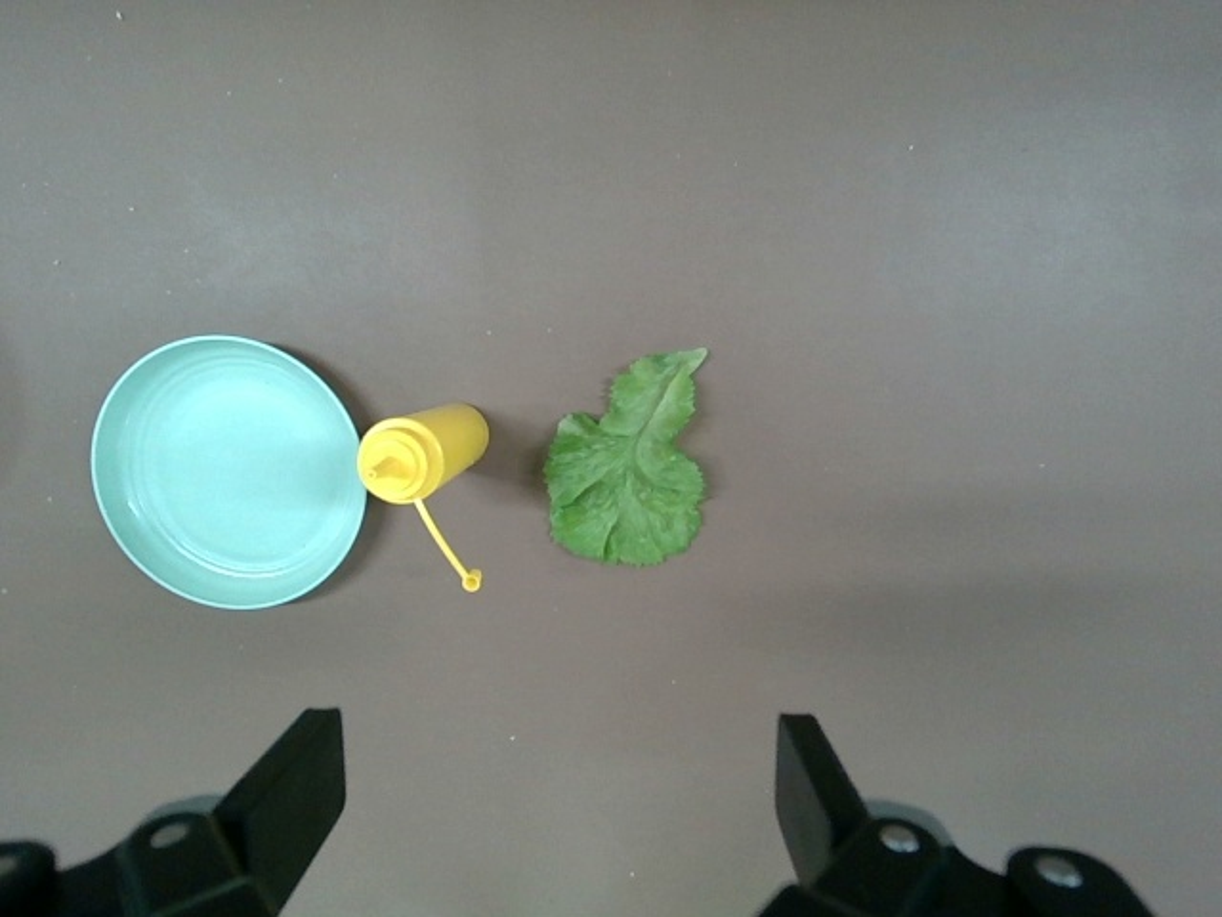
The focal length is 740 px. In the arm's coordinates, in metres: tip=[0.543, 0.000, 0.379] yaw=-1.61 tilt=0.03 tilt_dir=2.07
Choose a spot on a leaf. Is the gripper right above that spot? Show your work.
Leaf: at (625, 491)
Going straight down, the gripper lands at: (611, 475)
Error right in the image ≈ 0.011 m
Error up in the image ≈ -0.013 m
Image right, in the arm's axes = (cos(yaw), sin(yaw)) = (cos(-1.61), sin(-1.61)) = (-0.039, -0.999)
Image up, in the arm's axes = (-sin(yaw), cos(yaw)) = (0.999, -0.039)
Move = error right × image right + error up × image up = 0.011 × (-0.039, -0.999) + (-0.013) × (0.999, -0.039) = (-0.013, -0.010) m
Target = tip + move = (0.543, 0.000) + (-0.013, -0.010) = (0.530, -0.010) m
Distance to move = √((-0.013)² + (-0.010)²) = 0.016 m
Lined up (within 0.02 m)? 0.016 < 0.02, so yes
